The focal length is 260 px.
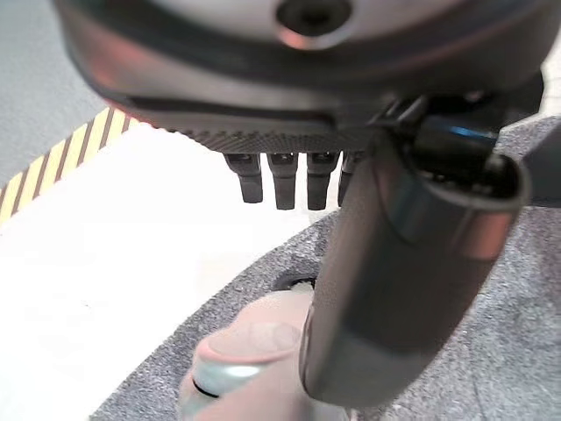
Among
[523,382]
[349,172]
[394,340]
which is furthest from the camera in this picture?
[523,382]

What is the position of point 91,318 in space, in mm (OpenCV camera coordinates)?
(-395, 189, 518)

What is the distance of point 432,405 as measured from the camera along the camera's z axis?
1.478ft

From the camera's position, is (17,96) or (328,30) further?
(17,96)

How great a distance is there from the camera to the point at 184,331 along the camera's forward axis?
1.639 feet

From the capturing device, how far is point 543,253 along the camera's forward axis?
0.466 meters

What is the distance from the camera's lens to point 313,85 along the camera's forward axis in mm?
53

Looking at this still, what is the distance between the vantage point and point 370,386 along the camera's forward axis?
0.088 m

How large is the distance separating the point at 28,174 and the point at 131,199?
0.270 meters

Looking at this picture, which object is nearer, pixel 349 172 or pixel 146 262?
pixel 349 172

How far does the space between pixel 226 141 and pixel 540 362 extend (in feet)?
2.057

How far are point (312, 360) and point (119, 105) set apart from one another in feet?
0.314

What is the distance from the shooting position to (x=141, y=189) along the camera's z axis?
0.559m

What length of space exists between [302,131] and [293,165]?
3.59 inches

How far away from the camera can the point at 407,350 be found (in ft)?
0.247

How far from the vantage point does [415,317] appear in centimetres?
6.9

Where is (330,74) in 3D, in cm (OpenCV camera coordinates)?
(0.7, -2.8, 5.1)

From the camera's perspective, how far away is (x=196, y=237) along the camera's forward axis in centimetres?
53.0

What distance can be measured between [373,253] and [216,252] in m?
0.491

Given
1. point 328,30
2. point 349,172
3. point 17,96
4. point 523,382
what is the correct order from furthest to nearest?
point 17,96
point 523,382
point 349,172
point 328,30

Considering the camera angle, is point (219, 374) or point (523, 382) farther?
point (523, 382)

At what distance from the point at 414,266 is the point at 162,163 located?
23.68 inches

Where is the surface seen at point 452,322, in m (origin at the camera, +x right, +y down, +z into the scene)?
(0.043, 0.027, 0.071)
